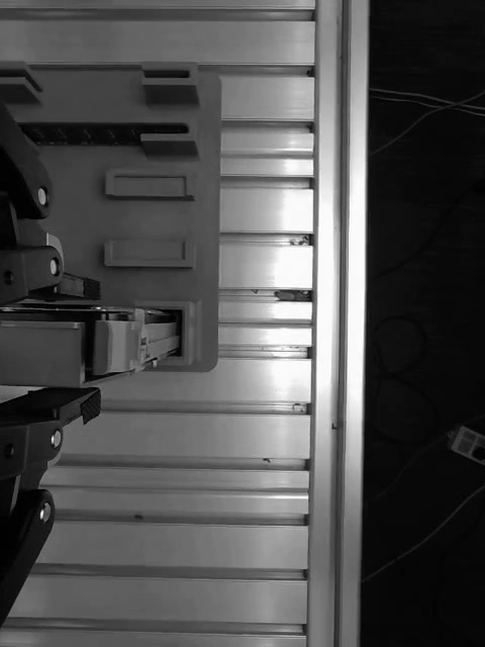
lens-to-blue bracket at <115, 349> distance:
5.1 in.
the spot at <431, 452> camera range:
43.7 in.
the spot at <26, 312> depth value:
5.1 in.
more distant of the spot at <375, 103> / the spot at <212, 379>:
The spot at <375, 103>.
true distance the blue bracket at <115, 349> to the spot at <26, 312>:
1.2 in.
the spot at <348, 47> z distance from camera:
11.1 in.
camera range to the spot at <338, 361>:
11.3 in.
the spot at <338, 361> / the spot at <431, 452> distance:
39.6 in.
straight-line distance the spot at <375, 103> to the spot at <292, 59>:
39.1 in.
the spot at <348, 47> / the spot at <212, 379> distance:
10.1 in.
